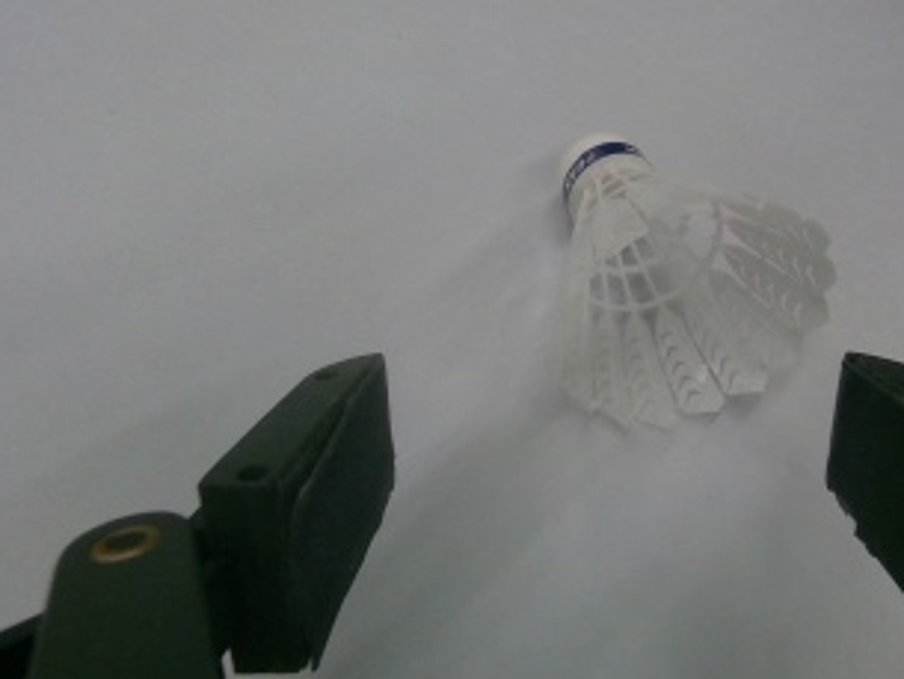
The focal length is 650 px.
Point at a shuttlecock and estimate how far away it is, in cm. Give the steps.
Location: (677, 297)
Edges: (563, 285), (830, 281)
Apparent size = sqrt((830 - 563)^2 + (285 - 281)^2) = 267 px
Actual size ≈ 6.8 cm
Depth = focal length * actual size / apparent size = 650 * 6.8 / 267 = 16.6 cm
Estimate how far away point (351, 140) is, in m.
0.183
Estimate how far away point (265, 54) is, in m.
0.192
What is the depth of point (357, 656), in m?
0.118
